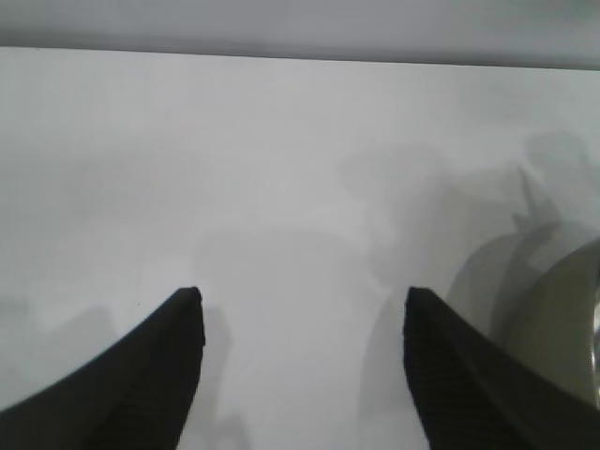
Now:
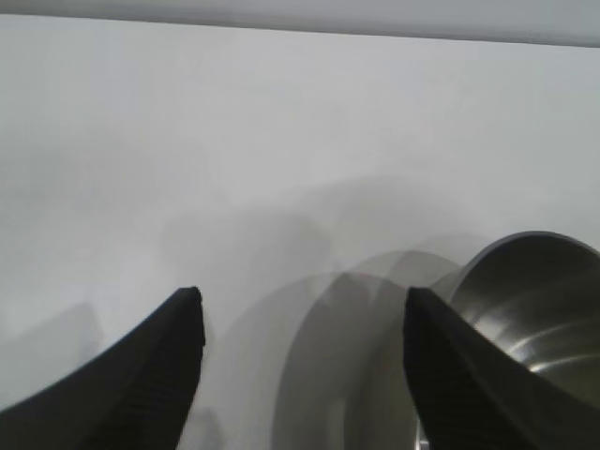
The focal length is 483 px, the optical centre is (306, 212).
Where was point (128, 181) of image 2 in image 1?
[185, 207]
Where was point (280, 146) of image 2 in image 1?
[328, 174]
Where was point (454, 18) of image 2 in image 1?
[499, 46]
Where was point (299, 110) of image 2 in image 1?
[346, 138]
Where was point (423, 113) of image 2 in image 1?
[468, 141]
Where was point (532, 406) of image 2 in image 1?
on the gripper
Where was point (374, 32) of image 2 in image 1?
[419, 61]
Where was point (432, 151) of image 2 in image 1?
[478, 179]
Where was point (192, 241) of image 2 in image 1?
[243, 266]
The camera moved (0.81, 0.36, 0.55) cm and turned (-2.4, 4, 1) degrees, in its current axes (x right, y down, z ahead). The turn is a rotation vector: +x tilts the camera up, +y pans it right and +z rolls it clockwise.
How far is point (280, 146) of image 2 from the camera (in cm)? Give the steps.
Same point in image 1: (328, 174)
Lens distortion: small
With the camera's turn undone = (328, 174) rotated by (2.4, -4, -1) degrees = (293, 154)
Shift in x = 293 - 280 = 13 px
Pixels from centre = 293 - 306 = -13 px
Depth = (focal length × move right - pixels from centre × move ahead) / shift = (483 × 0.81 - (-13) × 0.55) / 13 = (391.23 - (-7.15)) / 13 = 398.38 / 13 = 30.6 cm
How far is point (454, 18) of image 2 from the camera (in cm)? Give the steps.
Same point in image 1: (499, 46)
Lens distortion: small
With the camera's turn undone = (499, 46) rotated by (2.4, -4, -1) degrees = (460, 24)
Shift in x = 460 - 454 = 6 px, too small to triangulate
Depth by eye ≈ 45.5 cm
